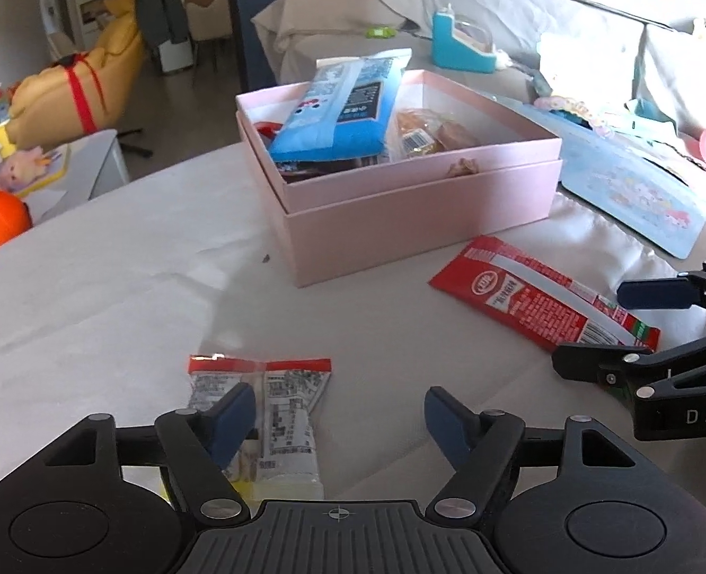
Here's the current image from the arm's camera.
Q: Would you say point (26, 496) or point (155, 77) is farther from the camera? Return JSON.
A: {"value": "point (155, 77)"}
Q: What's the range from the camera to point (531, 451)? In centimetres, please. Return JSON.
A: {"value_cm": 8.2}
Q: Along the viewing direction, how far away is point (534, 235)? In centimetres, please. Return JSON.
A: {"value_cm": 26.0}
